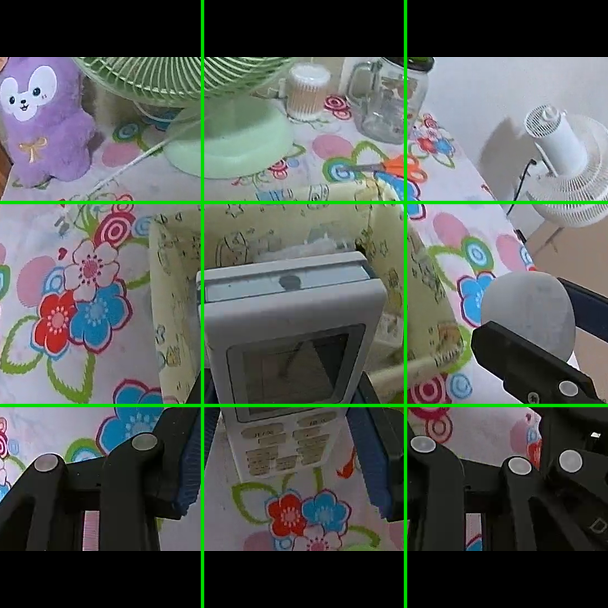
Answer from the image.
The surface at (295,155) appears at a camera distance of 40.5 centimeters.
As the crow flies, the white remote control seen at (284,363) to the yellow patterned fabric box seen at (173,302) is 15.9 centimeters.
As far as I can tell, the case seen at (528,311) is 11.4 centimeters from the camera.
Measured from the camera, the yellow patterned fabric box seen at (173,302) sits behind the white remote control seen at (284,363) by 13.4 centimeters.
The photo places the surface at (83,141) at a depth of 32.9 centimeters.
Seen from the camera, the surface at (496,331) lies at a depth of 10.9 centimeters.
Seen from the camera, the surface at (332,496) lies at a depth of 25.1 centimeters.
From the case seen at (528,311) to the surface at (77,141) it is 46.8 centimeters.
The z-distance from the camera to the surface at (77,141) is 31.8 centimeters.
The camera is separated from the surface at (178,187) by 36.4 centimeters.
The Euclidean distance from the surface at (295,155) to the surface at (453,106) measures 42.5 centimeters.
